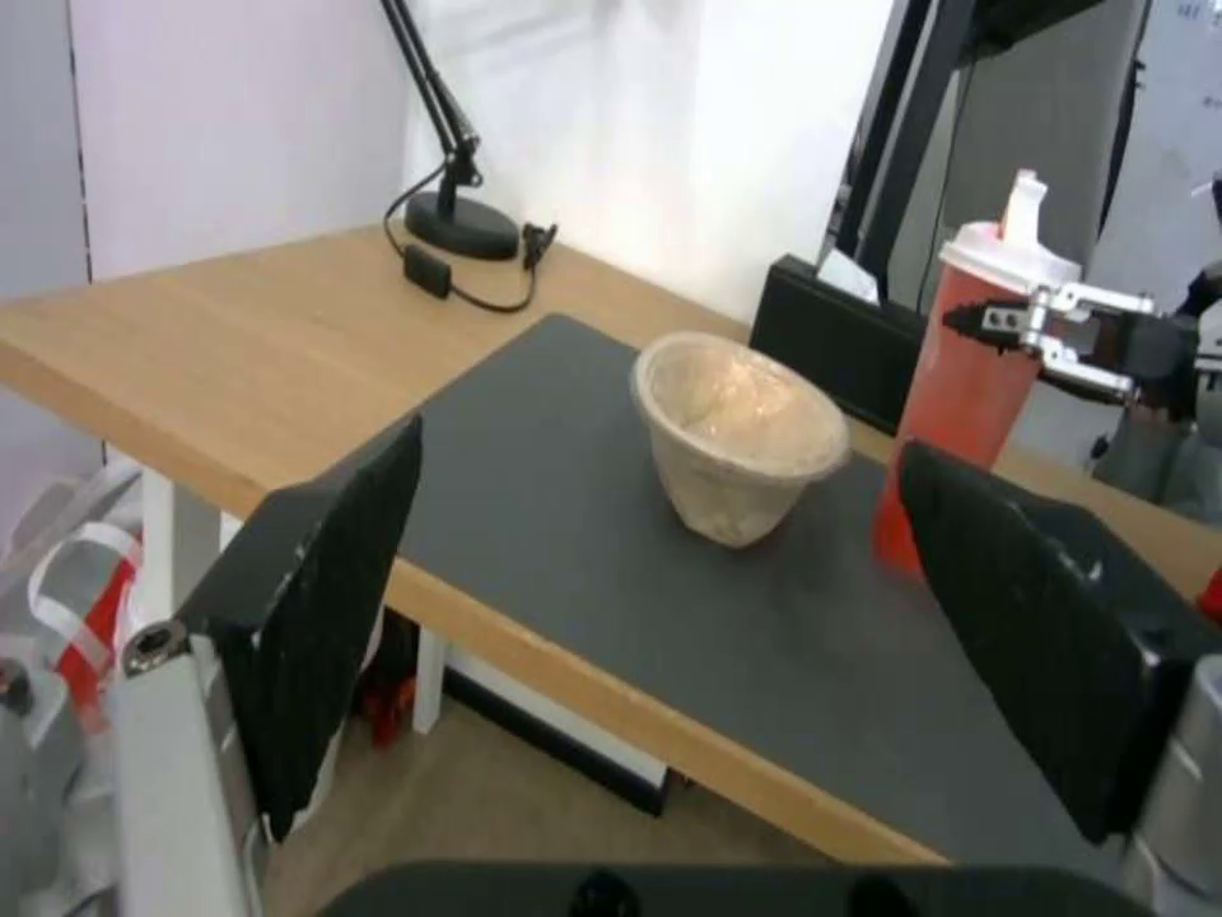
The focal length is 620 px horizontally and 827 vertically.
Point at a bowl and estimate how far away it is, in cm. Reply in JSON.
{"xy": [745, 431], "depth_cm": 49.9}
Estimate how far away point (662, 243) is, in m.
0.916
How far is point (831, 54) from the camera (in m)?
0.790
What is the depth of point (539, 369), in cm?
56.3
